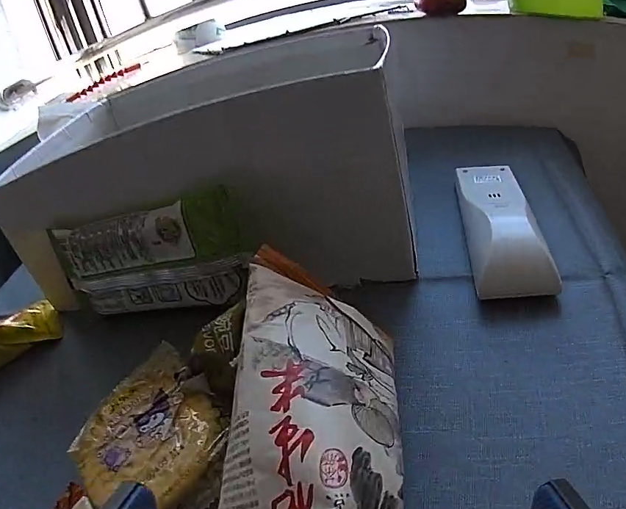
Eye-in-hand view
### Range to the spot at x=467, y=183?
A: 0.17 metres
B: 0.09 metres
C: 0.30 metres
C

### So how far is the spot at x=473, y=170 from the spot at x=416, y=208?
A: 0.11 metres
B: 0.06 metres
B

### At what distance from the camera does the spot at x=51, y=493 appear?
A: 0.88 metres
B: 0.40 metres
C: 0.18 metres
C

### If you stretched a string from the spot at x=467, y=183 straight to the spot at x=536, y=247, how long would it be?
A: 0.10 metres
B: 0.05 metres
A

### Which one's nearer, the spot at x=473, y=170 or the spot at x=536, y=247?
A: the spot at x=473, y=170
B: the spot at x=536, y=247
B

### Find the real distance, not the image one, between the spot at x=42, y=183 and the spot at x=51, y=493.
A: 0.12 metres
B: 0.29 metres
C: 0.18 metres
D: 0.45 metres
C

